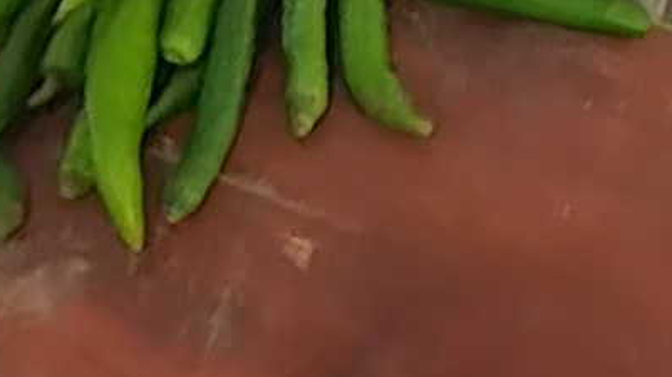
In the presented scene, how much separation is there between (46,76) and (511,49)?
186 mm

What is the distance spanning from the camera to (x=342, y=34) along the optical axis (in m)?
0.477

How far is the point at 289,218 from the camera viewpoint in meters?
0.464

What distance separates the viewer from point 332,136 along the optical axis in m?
0.478

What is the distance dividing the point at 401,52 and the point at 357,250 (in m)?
0.087

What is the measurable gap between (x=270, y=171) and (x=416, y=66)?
72mm

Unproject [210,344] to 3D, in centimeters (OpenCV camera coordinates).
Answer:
(-4.4, 5.5, 44.4)

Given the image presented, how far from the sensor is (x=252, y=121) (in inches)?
19.00

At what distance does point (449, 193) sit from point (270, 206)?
6.8 cm

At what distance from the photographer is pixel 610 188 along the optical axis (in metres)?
0.449

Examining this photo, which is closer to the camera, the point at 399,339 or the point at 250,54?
the point at 399,339

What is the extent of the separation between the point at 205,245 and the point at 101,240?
0.130 feet

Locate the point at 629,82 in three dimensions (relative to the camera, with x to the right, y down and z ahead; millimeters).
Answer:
(114, -41, 472)

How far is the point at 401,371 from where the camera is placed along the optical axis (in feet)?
1.392

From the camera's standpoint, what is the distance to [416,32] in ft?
1.628

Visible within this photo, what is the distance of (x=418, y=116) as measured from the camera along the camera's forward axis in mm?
467

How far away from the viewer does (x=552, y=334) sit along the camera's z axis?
0.425m

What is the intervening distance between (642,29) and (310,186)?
14.4 centimetres

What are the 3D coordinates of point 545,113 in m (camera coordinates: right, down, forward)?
(0.080, -0.029, 0.468)

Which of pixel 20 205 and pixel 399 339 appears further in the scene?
pixel 20 205
